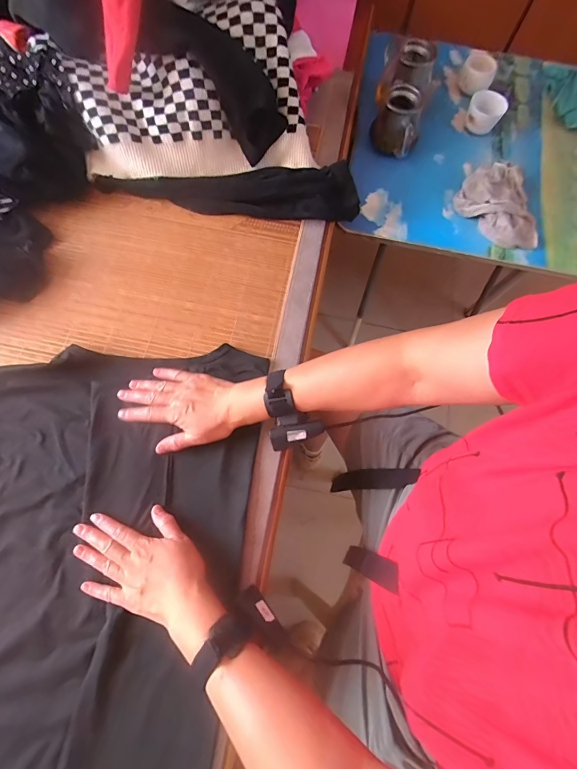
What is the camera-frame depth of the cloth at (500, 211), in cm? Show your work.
Opposite edges: (497, 161), (497, 247)
Physical size across the line of sight ≈ 16.2 cm
Apparent size = 247 - 161 = 86 px
Focal length ≈ 360 px
Depth = focal length × physical size / apparent size = 360 × 16.2 / 86 = 67.8 cm
